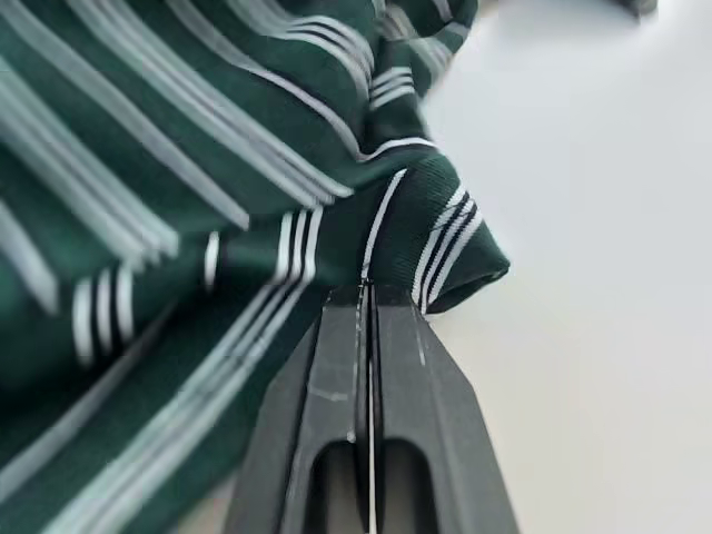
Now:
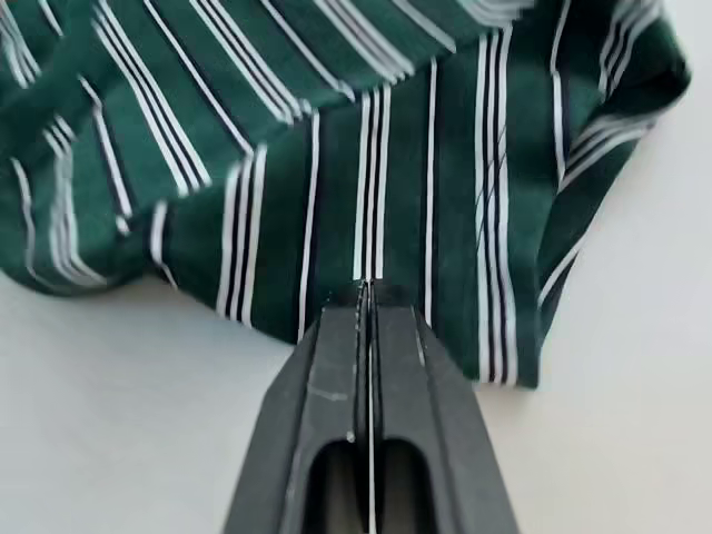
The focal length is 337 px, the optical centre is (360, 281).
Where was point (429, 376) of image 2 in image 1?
on the gripper
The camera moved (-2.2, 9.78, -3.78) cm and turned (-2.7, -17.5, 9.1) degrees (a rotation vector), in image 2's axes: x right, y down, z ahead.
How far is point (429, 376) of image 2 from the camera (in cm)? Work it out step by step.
In image 1: it moves with the camera, so can't triangulate
Depth by eye ≈ 6.1 cm
